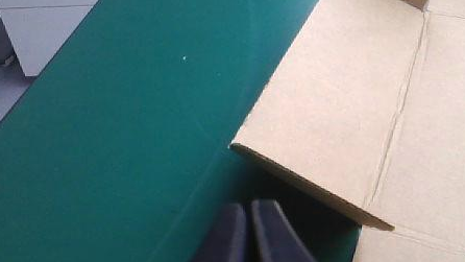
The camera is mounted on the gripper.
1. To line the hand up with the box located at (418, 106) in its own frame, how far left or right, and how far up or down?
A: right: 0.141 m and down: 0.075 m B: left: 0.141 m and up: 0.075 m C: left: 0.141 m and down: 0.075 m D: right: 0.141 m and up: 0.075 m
A
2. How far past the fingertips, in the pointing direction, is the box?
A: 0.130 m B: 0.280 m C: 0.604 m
B
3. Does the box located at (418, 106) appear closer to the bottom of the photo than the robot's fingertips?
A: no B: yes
A
